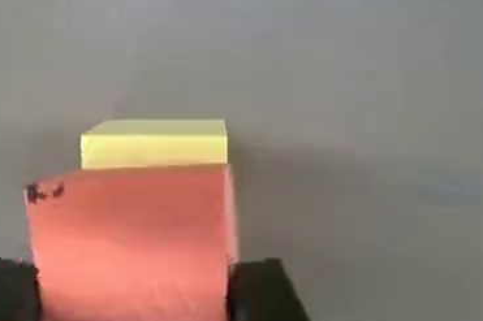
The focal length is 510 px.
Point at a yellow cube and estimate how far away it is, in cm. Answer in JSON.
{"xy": [129, 143], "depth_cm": 20.7}
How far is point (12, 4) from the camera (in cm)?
26.1
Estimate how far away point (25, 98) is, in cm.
26.7
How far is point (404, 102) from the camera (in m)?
0.255
